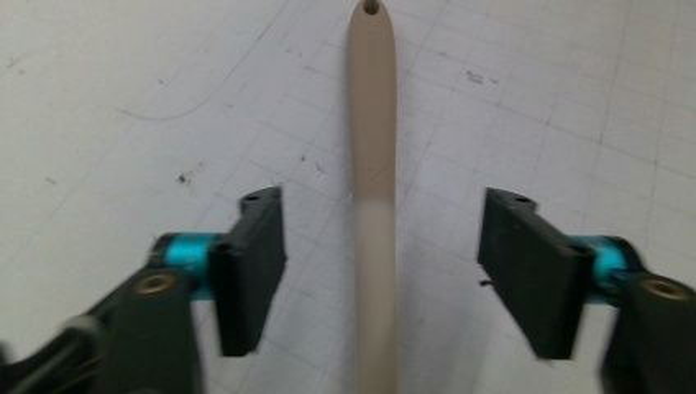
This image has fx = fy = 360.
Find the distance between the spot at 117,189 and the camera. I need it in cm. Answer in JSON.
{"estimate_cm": 14.9}

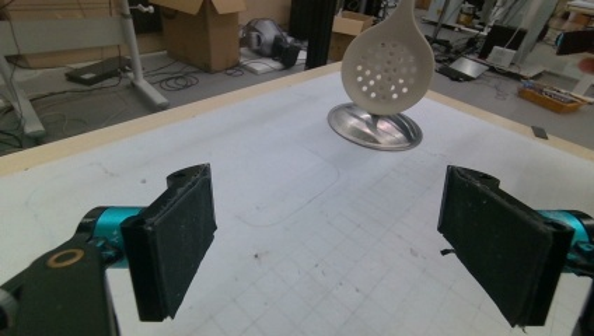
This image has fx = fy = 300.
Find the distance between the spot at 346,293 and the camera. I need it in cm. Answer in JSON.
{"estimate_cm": 24.1}

